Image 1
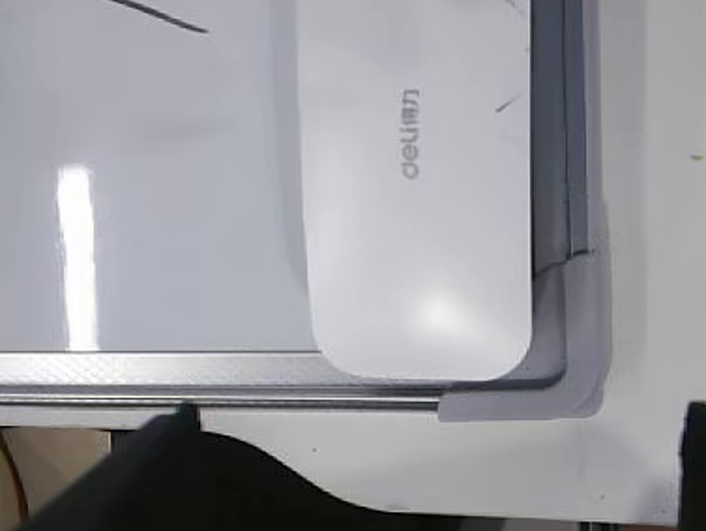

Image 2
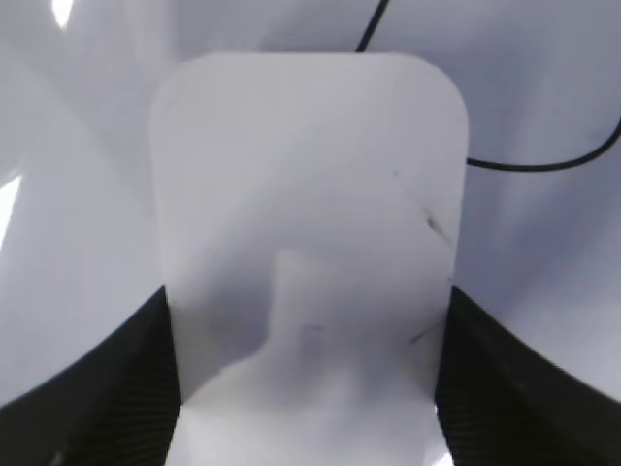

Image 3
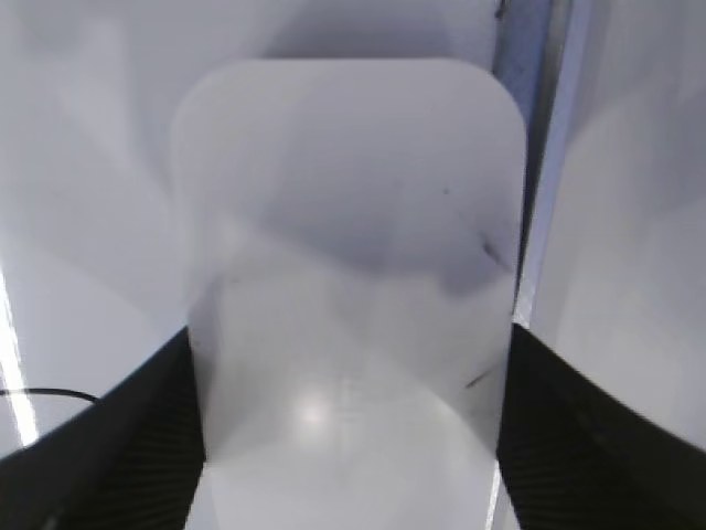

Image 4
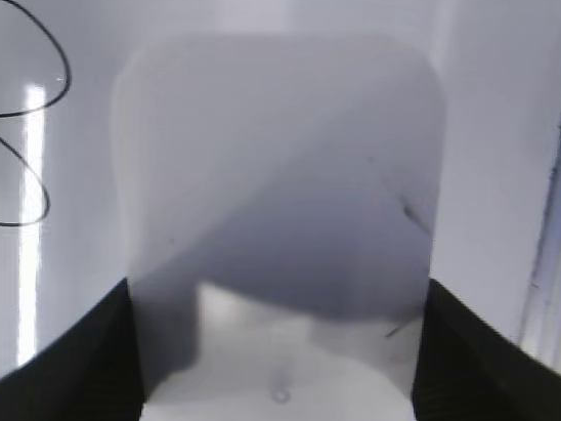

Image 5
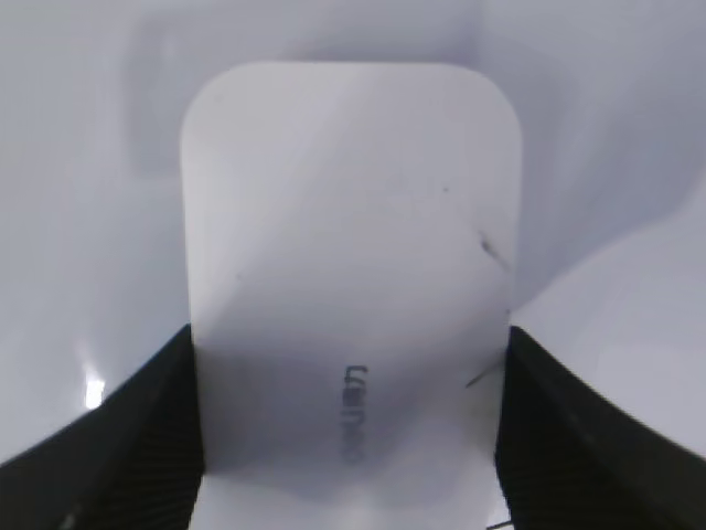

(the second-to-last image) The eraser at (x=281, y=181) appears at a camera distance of 3.8 inches.
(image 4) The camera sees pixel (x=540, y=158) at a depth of 9.5 inches.
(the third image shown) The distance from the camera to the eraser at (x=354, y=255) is 3.8 inches.
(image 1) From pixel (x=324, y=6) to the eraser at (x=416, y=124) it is 1.6 inches.
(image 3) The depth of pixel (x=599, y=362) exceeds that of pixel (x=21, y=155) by 1.7 inches.
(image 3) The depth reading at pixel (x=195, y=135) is 3.5 inches.
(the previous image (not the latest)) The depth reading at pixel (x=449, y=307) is 3.9 inches.
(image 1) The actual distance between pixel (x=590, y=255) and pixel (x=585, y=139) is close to 1.3 inches.
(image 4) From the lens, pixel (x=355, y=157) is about 3.8 inches away.
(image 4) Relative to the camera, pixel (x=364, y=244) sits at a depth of 3.9 inches.
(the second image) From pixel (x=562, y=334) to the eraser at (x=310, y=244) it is 4.0 inches.
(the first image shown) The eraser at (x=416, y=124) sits 9.3 inches from the camera.
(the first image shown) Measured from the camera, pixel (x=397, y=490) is 11.6 inches away.
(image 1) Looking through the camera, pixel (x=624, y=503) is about 10.8 inches away.
